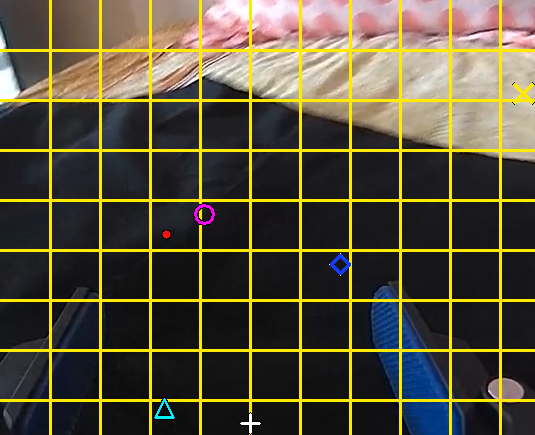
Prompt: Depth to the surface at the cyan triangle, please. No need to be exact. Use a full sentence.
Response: The distance between the lens and the surface at the cyan triangle is 156 mm.

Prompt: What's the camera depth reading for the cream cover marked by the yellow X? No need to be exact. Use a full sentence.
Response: From the lens, the cream cover marked by the yellow X is about 304 mm away.

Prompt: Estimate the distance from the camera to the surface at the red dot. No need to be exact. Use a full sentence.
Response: Relative to the camera, the surface at the red dot sits at a depth of 229 mm.

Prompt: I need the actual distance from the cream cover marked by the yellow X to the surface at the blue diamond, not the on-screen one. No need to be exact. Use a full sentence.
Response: In the real scene, the cream cover marked by the yellow X and the surface at the blue diamond are separated by 205 mm, point to point.

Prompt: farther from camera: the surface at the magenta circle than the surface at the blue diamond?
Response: yes

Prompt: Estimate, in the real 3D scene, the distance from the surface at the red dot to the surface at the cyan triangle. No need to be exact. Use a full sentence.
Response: Going straight from the surface at the red dot to the surface at the cyan triangle covers 93 mm.

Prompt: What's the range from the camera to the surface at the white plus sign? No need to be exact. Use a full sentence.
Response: The surface at the white plus sign appears at a camera distance of 148 mm.

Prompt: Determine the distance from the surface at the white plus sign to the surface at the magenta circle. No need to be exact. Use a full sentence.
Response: The straight-line distance between the surface at the white plus sign and the surface at the magenta circle is 112 mm.

